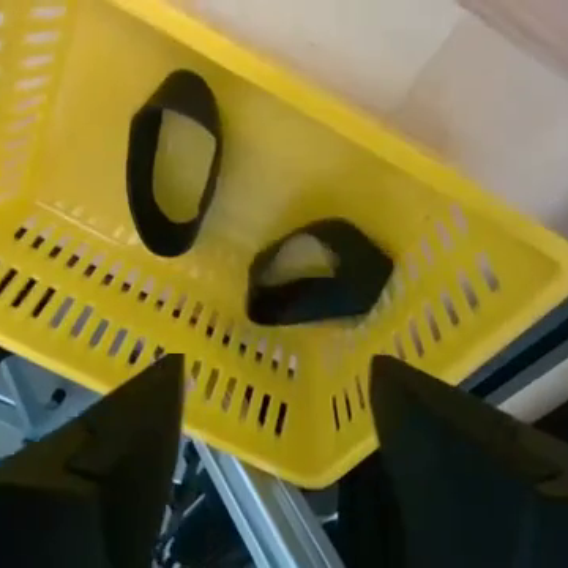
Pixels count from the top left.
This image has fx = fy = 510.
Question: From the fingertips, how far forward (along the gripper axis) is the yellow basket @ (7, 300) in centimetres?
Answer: 5.7

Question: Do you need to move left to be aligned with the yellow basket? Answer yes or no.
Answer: yes

